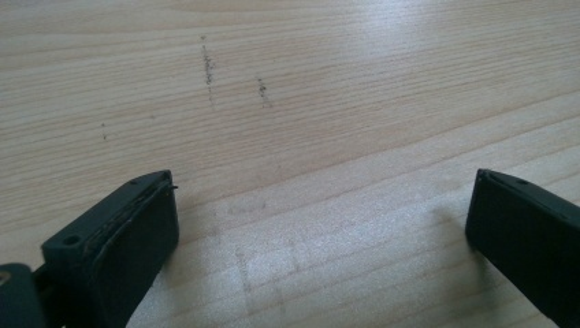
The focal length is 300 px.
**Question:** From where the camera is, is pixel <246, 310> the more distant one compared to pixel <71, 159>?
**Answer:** No.

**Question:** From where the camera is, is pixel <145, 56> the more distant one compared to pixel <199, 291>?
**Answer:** Yes.

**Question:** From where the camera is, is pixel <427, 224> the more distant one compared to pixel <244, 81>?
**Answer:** No.

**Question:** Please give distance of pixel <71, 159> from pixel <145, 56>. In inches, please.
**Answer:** 2.2

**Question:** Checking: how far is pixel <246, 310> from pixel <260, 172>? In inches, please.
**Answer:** 1.8

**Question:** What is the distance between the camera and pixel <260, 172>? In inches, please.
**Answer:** 4.2

